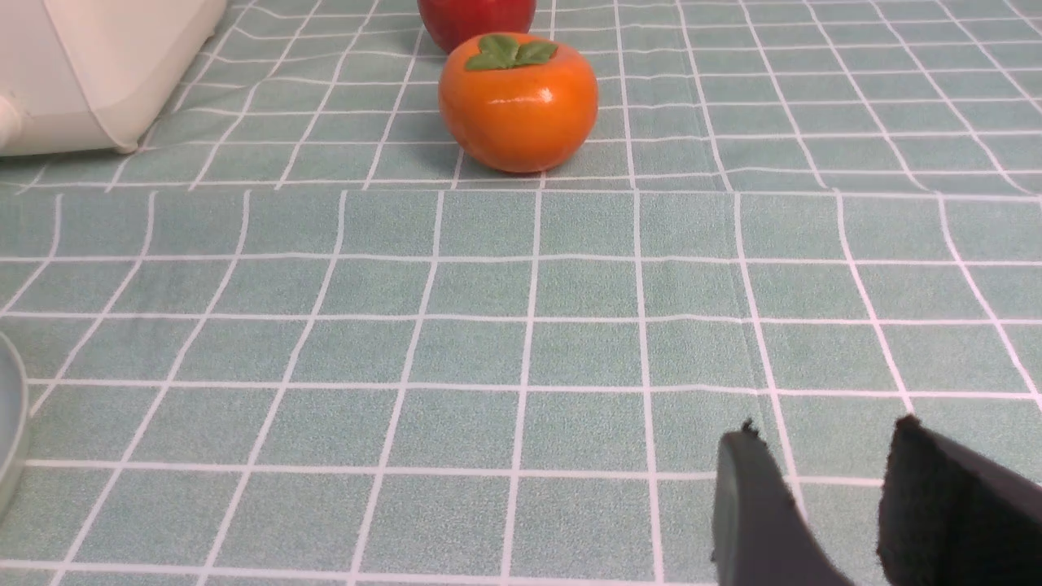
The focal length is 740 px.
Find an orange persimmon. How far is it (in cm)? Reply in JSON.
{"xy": [519, 102], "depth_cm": 36.3}
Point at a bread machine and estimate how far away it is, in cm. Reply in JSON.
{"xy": [97, 65], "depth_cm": 38.4}
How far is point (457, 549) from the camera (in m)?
0.249
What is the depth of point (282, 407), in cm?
29.8
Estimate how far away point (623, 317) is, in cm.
32.4
